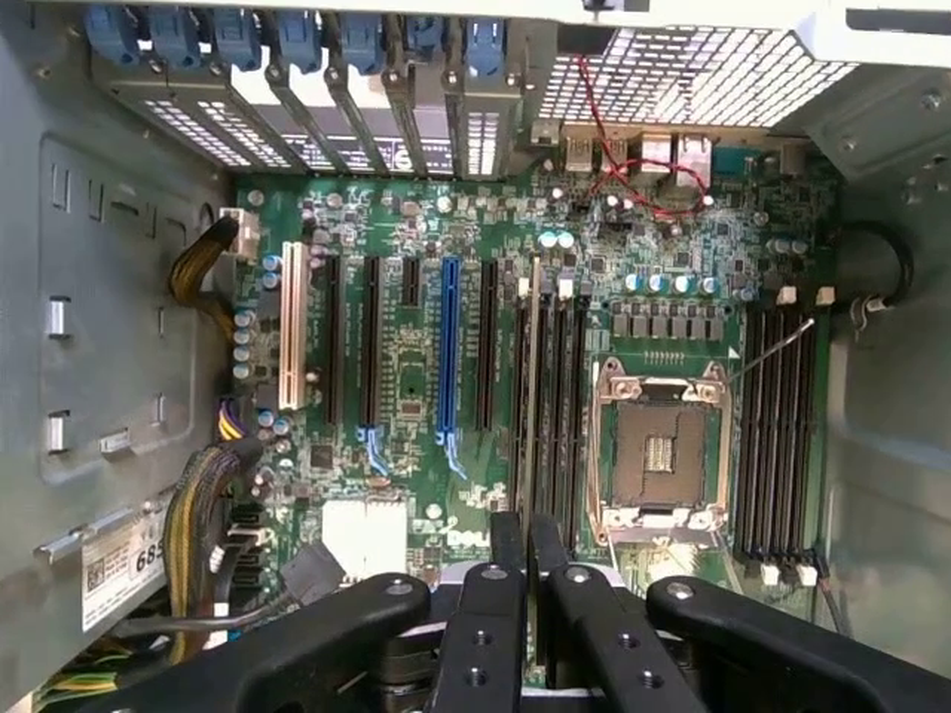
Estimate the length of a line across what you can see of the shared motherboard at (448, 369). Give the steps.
Real span: about 31.5 cm
Edges: (234, 369), (823, 369)
Span in the image = 823 - 234 = 589 px
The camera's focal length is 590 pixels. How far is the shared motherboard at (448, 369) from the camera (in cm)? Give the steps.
Distance from the camera = focal length * real span / span in the image = 590 * 31.5 / 589 = 31.6 cm
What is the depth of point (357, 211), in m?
0.308
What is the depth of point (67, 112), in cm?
18.9
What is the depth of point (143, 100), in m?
0.212
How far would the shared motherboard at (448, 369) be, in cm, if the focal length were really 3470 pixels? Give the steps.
Distance from the camera = focal length * real span / span in the image = 3470 * 31.5 / 589 = 185.6 cm
